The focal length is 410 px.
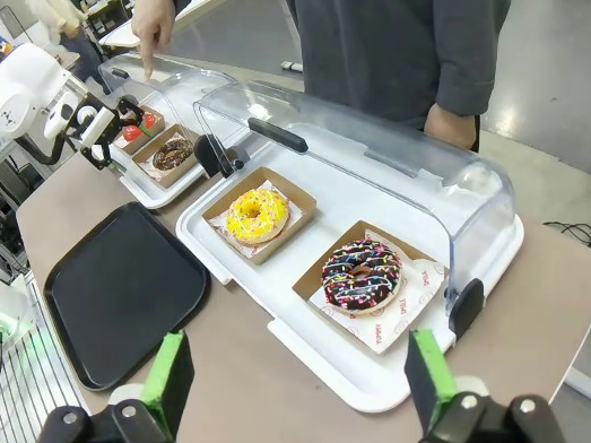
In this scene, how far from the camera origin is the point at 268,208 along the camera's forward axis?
0.589 m

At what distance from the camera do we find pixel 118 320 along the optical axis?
58.8cm

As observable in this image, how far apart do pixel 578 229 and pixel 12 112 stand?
169.2cm

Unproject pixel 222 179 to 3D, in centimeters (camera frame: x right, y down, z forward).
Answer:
(-13.3, -7.7, 72.9)

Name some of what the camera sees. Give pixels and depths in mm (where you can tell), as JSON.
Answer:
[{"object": "multicoloured-sprinkled donut", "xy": [361, 274], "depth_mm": 465}, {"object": "clear domed lid", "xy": [396, 177]}, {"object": "yellow donut", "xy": [258, 215], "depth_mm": 598}]

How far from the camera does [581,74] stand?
176.6 centimetres

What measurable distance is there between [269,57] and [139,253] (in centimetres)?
237.6

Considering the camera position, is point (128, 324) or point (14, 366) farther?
point (14, 366)

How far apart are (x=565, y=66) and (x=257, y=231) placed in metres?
2.225

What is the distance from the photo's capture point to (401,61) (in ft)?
1.728

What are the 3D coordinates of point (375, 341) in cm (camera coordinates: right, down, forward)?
(8.8, 13.1, 42.7)

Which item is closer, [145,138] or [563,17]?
[145,138]

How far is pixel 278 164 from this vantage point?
0.688 meters

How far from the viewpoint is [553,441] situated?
0.069m

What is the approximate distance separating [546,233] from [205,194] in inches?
20.66

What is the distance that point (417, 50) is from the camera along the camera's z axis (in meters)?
0.510

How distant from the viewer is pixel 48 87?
61.2 cm

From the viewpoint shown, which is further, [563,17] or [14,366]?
[563,17]
